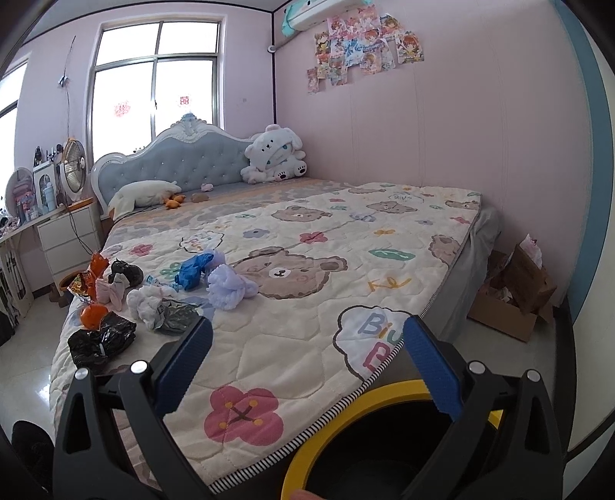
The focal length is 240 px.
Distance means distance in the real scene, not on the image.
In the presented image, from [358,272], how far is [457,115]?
4.572 feet

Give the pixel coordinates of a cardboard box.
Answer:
(515, 292)

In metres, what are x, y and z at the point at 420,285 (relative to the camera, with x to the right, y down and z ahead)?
(0.204, 0.066, 0.396)

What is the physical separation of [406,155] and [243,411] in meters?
1.738

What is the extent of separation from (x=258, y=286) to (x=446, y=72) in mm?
1690

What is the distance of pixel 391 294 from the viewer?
380 mm

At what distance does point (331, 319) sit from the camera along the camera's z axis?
0.334 metres

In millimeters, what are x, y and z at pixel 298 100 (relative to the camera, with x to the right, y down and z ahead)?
(-117, -1577, 2148)

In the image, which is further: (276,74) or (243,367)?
(276,74)

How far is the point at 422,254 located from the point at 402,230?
0.180 meters

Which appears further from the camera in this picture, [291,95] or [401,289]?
[291,95]

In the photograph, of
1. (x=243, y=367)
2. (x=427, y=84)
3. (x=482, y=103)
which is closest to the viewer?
(x=243, y=367)

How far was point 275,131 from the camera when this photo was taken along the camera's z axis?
6.876 ft

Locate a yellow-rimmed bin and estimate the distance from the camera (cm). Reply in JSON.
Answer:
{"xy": [338, 415], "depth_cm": 20.5}

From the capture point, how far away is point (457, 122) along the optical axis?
3.675 feet

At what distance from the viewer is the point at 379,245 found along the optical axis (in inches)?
22.82

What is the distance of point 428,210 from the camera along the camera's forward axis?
3.105 feet

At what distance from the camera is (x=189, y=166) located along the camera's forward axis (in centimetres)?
193.7

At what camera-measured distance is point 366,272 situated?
45.1 centimetres
